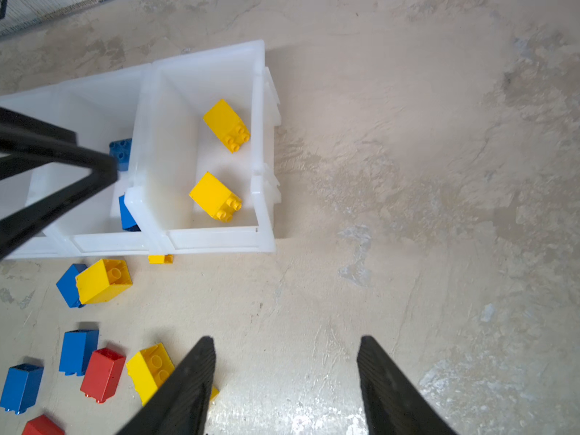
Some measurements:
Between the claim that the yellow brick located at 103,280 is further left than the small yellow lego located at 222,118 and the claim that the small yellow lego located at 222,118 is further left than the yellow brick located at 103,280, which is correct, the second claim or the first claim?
The first claim.
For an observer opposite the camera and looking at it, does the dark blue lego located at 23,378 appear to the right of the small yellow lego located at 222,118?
Yes.
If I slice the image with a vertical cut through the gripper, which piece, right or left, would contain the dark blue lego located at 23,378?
Left.
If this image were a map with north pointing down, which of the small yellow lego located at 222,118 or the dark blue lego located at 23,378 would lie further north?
The dark blue lego.
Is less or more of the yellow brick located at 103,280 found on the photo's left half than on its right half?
More.
